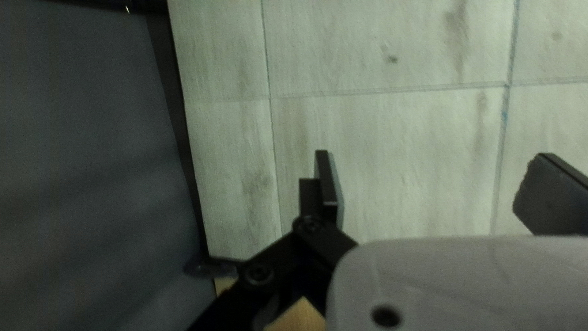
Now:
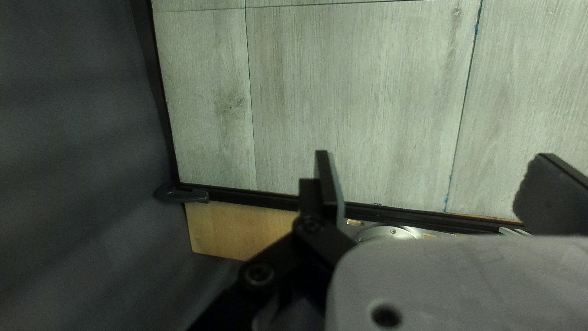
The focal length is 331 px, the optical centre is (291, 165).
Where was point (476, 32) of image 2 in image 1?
[505, 118]
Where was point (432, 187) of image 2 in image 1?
hidden
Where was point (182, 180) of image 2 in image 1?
[211, 254]
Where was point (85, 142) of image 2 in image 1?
[121, 230]
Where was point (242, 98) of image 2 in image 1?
[267, 178]
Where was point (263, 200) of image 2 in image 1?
hidden
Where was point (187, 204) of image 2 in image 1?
[217, 279]
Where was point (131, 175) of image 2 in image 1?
[163, 255]
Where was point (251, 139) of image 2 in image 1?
[278, 217]
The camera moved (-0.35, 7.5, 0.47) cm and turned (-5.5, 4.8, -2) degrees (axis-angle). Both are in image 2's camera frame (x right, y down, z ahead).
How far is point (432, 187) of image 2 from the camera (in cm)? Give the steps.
Same point in image 1: hidden, so can't triangulate
Estimated depth ≈ 49.4 cm
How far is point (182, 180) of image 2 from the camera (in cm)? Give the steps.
Same point in image 1: (211, 254)
Lens distortion: small
Without the rotation = (211, 254) rotated by (5.5, -4.8, 2) degrees = (180, 219)
Parallax in y = 219 - 180 = 39 px
Pixels from centre = 219 - 165 = 54 px
Depth = (focal length · move down - pixels from centre · move ahead) / parallax = (331 · 7.5 - 54 · 0.47) / 39 = (2482.5 - 25.38) / 39 = 2457.12 / 39 = 63.0 cm
